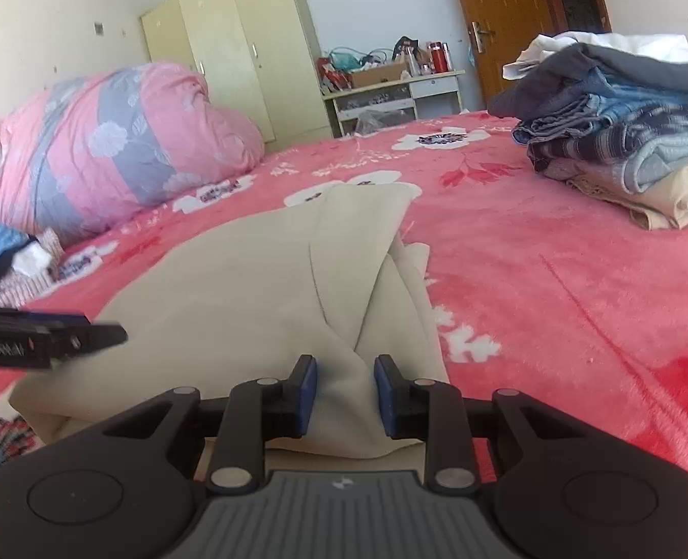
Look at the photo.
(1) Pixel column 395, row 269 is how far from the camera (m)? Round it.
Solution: 0.20 m
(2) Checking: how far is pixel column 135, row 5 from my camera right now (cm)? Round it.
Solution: 185 cm
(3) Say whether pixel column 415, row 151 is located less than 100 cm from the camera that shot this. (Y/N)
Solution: Y
